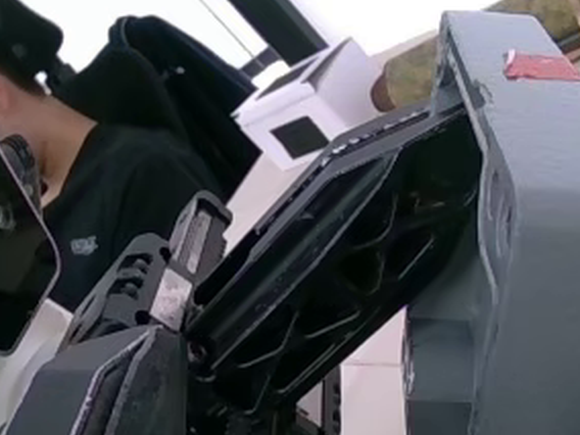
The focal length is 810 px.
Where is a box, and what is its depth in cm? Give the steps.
Location: (297, 113)
Endpoints: (255, 142), (375, 65)
Span in pixels = sqrt((375 - 255)**2 + (142 - 65)**2) = 143 px
True span ~ 13.0 cm
Distance = focal length * true span / span in pixels = 810 * 13.0 / 143 = 73.6 cm
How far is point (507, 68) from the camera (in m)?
0.098
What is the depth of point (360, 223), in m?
0.115
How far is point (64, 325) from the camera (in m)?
0.179
